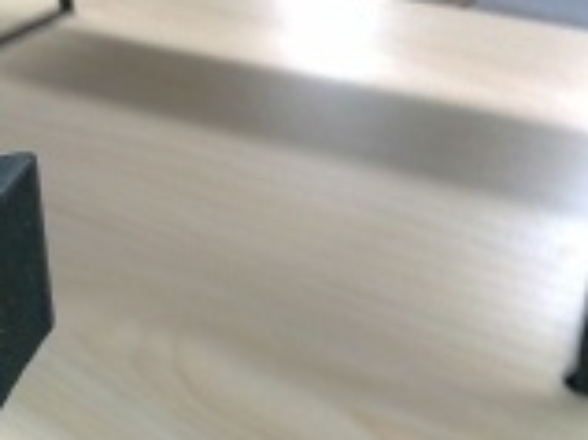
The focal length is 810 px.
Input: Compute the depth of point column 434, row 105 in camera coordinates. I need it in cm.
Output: The camera is 45.3 centimeters from point column 434, row 105.
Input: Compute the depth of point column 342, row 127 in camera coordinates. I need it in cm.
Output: The camera is 43.8 centimeters from point column 342, row 127.
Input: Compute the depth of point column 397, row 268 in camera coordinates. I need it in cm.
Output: The camera is 33.6 centimeters from point column 397, row 268.
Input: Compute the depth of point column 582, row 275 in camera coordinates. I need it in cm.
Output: The camera is 32.6 centimeters from point column 582, row 275.
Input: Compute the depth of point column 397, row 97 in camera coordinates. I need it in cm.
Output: The camera is 46.3 centimeters from point column 397, row 97.
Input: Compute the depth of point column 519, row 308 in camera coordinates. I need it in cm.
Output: The camera is 31.0 centimeters from point column 519, row 308.
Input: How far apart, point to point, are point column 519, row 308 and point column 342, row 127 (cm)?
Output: ~16.5 centimeters
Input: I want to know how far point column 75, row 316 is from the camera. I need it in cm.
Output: 31.9 centimeters.
